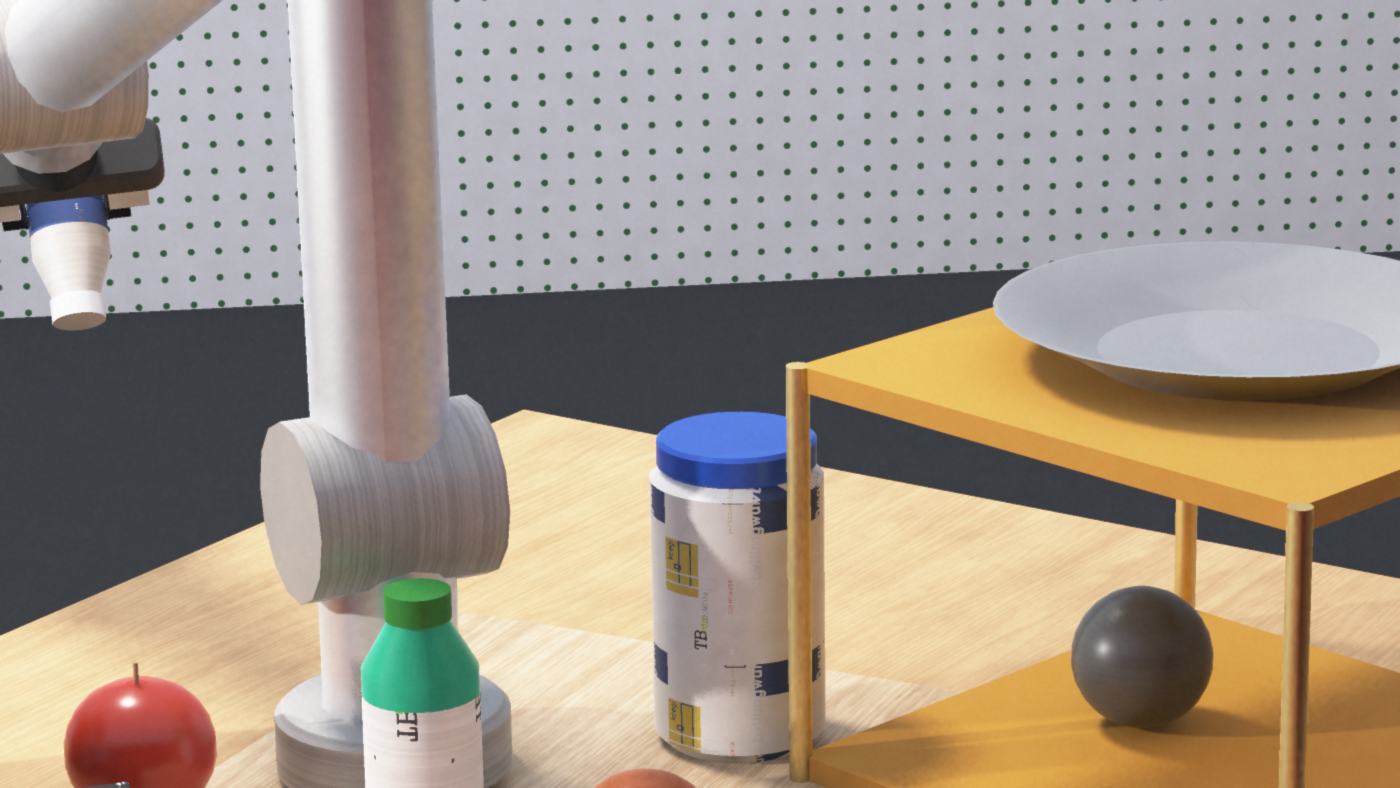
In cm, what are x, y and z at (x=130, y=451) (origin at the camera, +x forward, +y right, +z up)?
(469.2, -65.7, -6.6)

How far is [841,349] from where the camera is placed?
504.1 centimetres

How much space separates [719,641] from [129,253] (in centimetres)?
343.5

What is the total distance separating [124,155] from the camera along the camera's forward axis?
87.59 inches

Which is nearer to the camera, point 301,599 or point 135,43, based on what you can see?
point 301,599

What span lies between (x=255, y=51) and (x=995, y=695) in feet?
10.969

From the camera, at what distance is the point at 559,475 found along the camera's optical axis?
232.9 centimetres

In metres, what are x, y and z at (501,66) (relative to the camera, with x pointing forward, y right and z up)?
(5.217, -0.255, 0.420)

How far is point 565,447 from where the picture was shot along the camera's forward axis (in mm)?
2379

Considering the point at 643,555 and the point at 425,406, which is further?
the point at 643,555

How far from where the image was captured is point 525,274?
17.395 feet

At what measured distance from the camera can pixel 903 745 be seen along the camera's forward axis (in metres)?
1.897

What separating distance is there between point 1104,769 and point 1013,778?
1.71 inches

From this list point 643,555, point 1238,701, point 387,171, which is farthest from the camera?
point 643,555

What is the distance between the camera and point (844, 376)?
1.816 meters

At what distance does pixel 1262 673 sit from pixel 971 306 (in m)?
3.249

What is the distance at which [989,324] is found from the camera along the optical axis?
6.204ft
